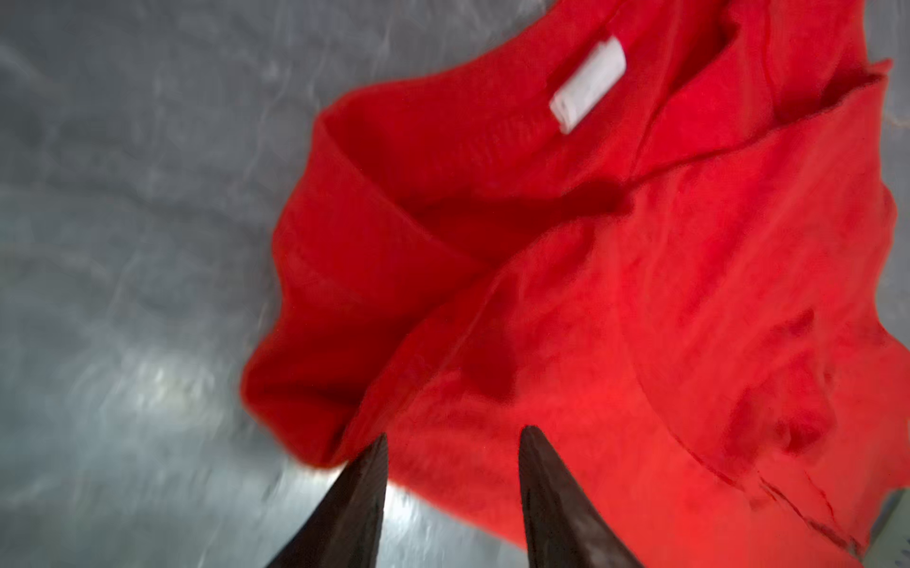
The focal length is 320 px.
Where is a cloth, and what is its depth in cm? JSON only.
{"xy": [614, 282], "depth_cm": 11.6}
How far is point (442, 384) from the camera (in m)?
0.100
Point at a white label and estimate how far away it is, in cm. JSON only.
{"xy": [602, 69], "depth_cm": 9.6}
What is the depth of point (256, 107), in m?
0.073
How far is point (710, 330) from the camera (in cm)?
14.4
